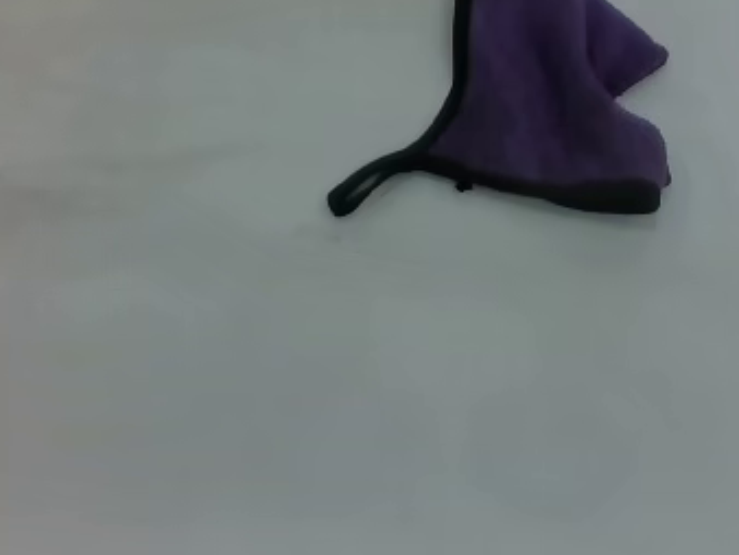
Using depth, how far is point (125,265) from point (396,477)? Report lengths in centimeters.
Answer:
14.8 centimeters
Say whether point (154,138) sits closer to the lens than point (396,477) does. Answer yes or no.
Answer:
No
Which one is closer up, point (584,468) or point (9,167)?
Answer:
Point (584,468)
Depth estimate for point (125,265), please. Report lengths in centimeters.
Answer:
55.7 centimeters
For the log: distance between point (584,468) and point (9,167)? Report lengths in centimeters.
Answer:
27.9 centimeters
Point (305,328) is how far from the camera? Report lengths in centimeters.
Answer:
53.9 centimeters
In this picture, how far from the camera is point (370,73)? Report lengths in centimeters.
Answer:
61.2 centimeters
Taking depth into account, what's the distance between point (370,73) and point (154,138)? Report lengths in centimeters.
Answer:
10.3 centimeters
